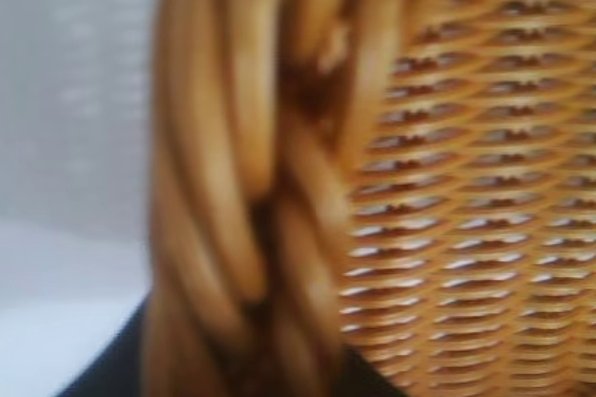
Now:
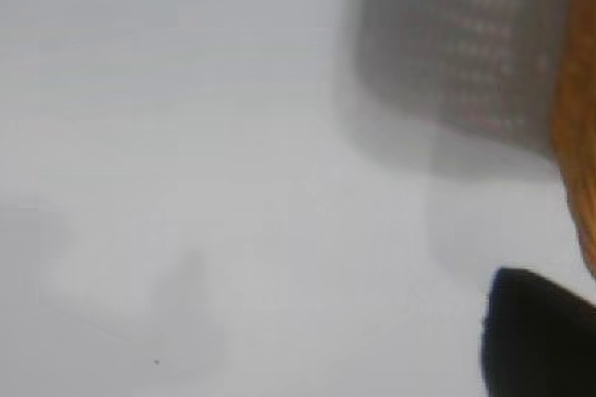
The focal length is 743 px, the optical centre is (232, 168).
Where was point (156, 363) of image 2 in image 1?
out of view
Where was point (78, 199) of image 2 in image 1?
out of view
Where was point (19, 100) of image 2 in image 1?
out of view
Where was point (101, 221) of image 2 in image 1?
out of view
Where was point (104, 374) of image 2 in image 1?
out of view
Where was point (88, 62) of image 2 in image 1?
out of view
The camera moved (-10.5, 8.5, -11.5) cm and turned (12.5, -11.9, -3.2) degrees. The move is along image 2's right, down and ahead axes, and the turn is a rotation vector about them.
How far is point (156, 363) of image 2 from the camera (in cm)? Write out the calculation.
Same point in image 1: out of view, so can't triangulate
Estimated depth: about 35.4 cm
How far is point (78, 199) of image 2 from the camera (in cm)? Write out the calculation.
Same point in image 1: out of view, so can't triangulate
Estimated depth: about 33.2 cm
